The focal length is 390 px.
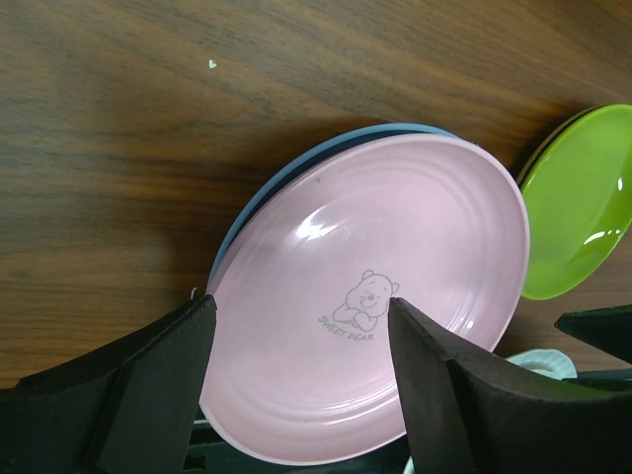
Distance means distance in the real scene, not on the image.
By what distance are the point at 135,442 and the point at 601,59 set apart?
335 mm

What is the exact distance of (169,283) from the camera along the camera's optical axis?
202mm

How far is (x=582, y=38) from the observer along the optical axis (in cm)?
24.4

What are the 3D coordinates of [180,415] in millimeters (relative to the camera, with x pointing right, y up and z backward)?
(-41, -50, -109)

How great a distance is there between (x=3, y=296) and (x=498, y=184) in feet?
0.805

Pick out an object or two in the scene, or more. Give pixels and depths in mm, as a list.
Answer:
- pink plate (395, 227): 210 mm
- countertop (149, 118): 168 mm

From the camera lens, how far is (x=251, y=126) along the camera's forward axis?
0.610ft

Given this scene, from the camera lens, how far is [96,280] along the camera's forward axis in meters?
0.187

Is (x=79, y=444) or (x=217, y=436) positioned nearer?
(x=79, y=444)

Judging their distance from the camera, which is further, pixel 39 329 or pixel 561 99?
pixel 561 99

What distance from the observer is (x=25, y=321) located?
0.596 feet

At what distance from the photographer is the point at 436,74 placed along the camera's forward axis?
0.214 metres

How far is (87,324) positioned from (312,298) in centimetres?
11.6

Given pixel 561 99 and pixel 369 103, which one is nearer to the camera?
pixel 369 103

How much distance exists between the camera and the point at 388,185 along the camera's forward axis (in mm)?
189

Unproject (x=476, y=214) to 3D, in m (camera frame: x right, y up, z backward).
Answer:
(0.088, 0.015, -0.221)

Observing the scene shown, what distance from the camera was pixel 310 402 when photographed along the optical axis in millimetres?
231

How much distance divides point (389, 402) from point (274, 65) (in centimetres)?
21.6
